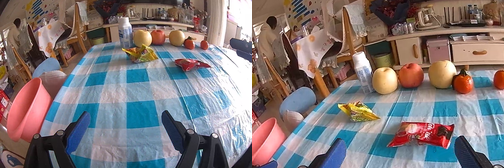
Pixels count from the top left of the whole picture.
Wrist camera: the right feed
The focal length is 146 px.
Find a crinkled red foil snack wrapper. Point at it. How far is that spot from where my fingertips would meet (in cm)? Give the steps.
Where the fingertips would meet: pixel (400, 139), depth ≈ 12.9 cm
Crinkled red foil snack wrapper: pixel (421, 135), depth ≈ 24.4 cm
Forward = object depth − fingertip depth = 24.4 − 12.9 = 11.5 cm
Right of the fingertips ≈ 3.6 cm
Down from the fingertips ≈ 2.6 cm
Distance = √(forward² + right² + down²) = √(11.5² + 3.6² + 2.6²) = 12.3 cm
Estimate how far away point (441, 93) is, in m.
0.380
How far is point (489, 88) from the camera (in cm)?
34.3
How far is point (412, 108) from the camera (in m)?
0.356
